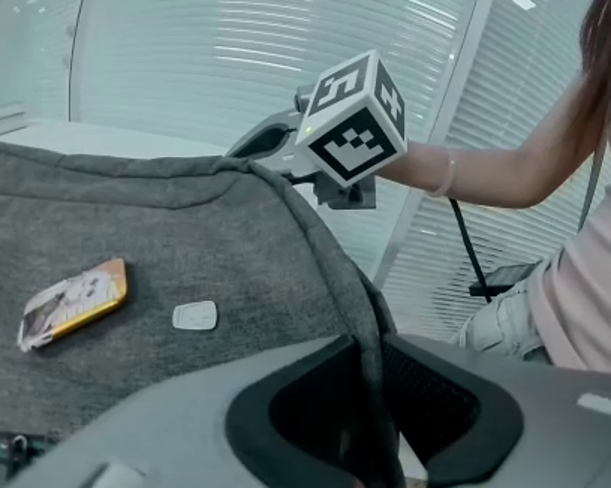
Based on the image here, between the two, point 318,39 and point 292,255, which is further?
point 318,39

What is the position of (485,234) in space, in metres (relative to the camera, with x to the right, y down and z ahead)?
(0.511, -0.021, 0.510)

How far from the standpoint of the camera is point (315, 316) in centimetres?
12.6

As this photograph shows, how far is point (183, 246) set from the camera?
15.4cm

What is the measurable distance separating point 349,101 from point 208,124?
515 mm

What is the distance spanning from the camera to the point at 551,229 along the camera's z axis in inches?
17.69

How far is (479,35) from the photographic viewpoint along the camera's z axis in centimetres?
26.4

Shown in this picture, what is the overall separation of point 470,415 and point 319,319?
0.293 ft

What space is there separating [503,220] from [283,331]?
0.677 meters

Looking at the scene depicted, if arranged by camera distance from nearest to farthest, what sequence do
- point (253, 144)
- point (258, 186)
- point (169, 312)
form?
point (169, 312) → point (258, 186) → point (253, 144)

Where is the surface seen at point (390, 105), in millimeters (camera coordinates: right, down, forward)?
(57, -102, 138)

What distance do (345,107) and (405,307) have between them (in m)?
0.703

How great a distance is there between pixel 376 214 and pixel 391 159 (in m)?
0.404

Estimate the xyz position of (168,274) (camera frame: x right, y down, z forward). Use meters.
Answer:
(-0.084, 0.019, 0.135)

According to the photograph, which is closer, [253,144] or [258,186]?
[258,186]

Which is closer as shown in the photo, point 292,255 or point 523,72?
point 292,255

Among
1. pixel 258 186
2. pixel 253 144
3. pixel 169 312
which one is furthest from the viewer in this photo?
pixel 253 144

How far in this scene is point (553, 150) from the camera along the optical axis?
0.156m

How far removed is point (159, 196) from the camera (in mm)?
185

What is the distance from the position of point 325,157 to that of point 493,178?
21.3 cm

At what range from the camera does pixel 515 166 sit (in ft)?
0.621

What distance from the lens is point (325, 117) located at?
14.1cm

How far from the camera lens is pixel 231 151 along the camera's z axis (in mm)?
250
